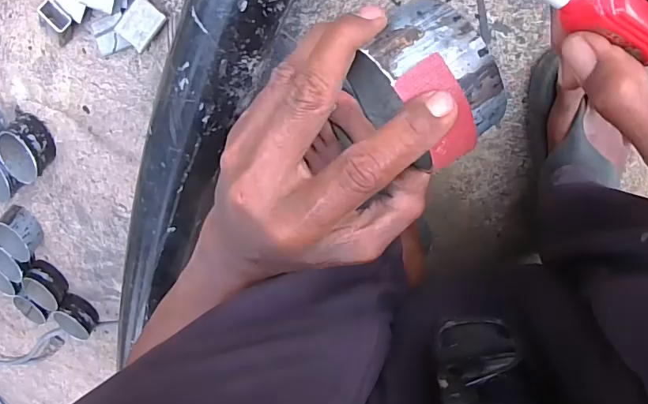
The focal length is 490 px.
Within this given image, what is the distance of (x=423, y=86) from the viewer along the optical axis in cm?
18.9

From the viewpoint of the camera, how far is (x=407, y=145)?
180 mm

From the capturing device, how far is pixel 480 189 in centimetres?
47.7

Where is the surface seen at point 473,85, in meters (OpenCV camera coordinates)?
(0.063, -0.049, 0.196)

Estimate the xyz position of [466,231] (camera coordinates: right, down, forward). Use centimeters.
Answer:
(15.2, 3.4, 51.0)

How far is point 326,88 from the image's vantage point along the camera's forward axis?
194mm

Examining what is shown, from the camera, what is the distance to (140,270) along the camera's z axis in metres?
0.458

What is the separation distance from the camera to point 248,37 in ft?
0.967

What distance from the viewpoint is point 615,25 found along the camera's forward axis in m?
0.139

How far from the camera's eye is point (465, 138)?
0.206 meters

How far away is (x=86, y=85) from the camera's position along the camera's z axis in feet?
1.532
